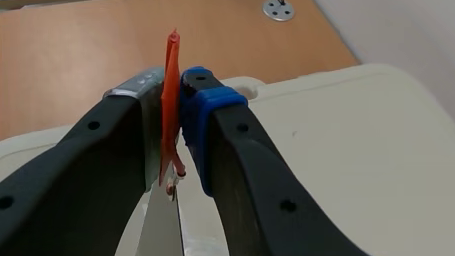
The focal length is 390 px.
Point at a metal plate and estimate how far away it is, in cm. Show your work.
Position in the image: (279, 12)
Endpoints: (263, 6), (294, 13)
Size in pixels = sqrt((294 - 263)^2 + (13 - 6)^2) = 32 px
Real size: about 7.3 cm
Depth = focal length * real size / size in pixels = 390 * 7.3 / 32 = 89.0 cm
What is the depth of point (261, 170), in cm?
7.5
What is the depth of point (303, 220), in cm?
6.3
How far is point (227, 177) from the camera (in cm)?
8.7
